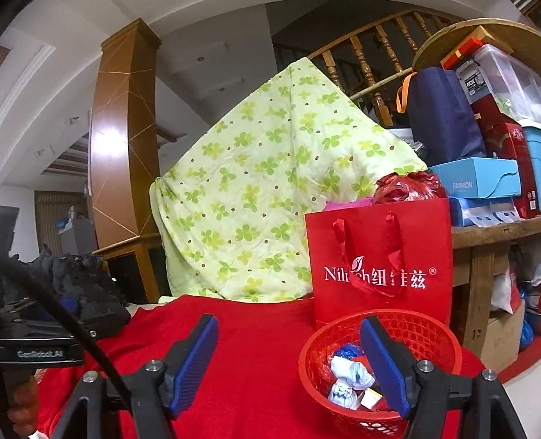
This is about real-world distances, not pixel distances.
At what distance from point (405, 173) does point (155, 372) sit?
0.756m

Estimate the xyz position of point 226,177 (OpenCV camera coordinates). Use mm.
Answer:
(-250, -244, 1337)

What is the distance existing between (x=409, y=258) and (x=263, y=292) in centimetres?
79.8

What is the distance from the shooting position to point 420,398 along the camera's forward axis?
0.164 feet

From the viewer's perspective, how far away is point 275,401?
1.171ft

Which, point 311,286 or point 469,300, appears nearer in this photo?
point 469,300

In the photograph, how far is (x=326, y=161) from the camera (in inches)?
36.06

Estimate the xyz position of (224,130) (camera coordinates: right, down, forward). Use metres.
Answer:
(-0.285, -0.549, 1.376)

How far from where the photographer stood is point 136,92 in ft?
4.297

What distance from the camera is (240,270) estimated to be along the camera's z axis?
3.914 feet

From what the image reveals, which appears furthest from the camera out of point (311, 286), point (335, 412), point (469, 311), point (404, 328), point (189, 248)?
point (189, 248)

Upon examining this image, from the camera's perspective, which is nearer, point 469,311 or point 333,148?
point 469,311

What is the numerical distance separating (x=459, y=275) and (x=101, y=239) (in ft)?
5.673

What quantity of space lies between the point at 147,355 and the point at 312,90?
1.441 metres

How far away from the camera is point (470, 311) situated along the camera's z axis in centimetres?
44.6

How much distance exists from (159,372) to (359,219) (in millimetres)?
465

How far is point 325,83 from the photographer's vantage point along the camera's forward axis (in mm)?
1172

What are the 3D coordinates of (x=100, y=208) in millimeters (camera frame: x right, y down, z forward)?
(-1076, -109, 1237)

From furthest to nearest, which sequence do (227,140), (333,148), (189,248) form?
(227,140) → (189,248) → (333,148)

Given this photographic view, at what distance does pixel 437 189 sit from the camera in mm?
486

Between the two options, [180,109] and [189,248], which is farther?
[180,109]

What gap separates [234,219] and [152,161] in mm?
757

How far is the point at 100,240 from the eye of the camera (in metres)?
1.234
